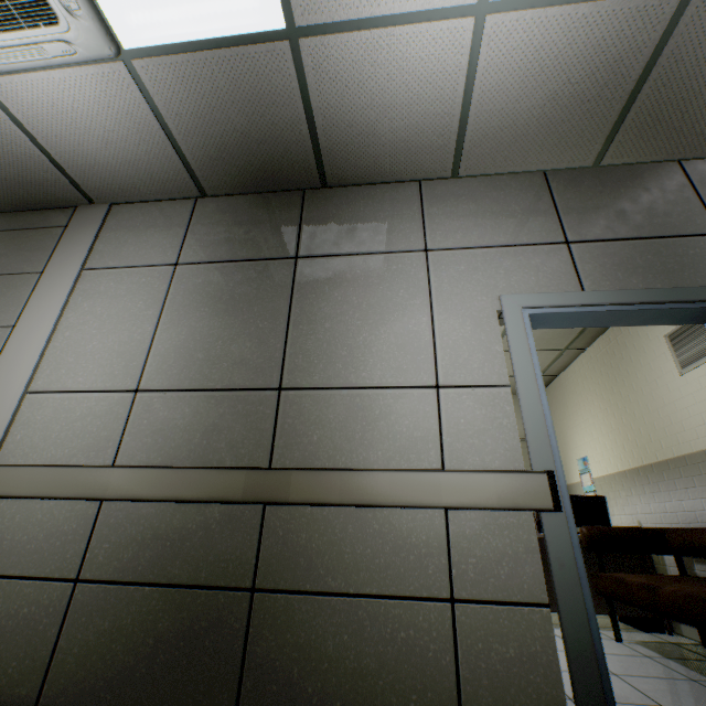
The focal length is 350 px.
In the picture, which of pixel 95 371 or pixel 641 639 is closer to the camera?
pixel 95 371

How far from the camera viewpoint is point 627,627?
148 inches

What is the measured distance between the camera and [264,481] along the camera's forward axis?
1.82 meters

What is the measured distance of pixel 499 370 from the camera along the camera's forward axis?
2.00 metres

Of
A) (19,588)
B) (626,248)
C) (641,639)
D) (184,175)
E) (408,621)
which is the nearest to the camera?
(408,621)

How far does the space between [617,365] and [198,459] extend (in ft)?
16.0

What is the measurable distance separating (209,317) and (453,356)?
1621 millimetres

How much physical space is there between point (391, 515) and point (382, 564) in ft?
0.69

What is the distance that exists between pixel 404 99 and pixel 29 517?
326cm

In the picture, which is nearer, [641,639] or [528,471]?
[528,471]

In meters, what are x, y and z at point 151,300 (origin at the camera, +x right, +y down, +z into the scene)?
(-1.43, -0.37, 2.51)

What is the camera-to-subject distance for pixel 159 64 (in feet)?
6.82

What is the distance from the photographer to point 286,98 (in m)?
2.23

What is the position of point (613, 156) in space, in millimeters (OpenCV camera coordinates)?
(1851, -1397, 2504)

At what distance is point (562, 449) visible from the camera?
19.6 ft

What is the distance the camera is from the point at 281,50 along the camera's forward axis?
1999mm

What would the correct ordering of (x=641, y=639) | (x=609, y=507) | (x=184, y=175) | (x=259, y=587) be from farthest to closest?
1. (x=609, y=507)
2. (x=641, y=639)
3. (x=184, y=175)
4. (x=259, y=587)

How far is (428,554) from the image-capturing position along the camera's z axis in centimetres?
164

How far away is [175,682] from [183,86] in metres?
3.16

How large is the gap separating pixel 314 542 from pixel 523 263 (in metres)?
2.07

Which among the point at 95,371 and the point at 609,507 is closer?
the point at 95,371

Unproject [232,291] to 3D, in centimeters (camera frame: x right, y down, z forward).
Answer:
(-84, -43, 247)

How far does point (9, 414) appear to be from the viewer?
2.19m
